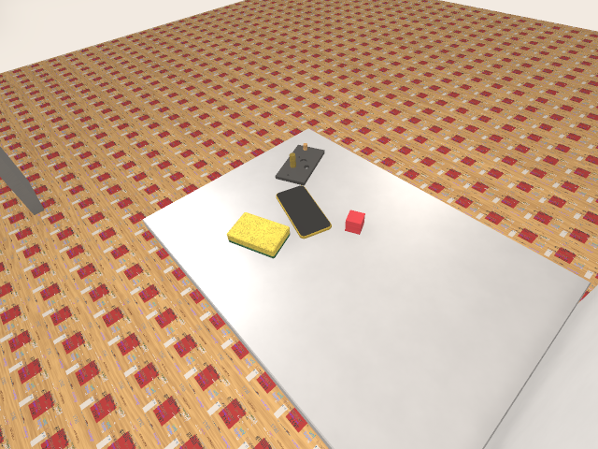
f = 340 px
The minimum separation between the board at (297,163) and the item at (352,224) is 6 in.
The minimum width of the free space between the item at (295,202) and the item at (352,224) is 1 in.
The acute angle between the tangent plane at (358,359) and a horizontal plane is 0°.
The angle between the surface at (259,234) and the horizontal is 0°.
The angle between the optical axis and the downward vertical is 43°.
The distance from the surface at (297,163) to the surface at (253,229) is 10 in.
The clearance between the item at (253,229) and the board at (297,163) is 6 in.
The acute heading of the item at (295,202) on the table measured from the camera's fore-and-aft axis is 21°.
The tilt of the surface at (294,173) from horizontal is 0°.
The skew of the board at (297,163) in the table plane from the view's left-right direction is 67°.
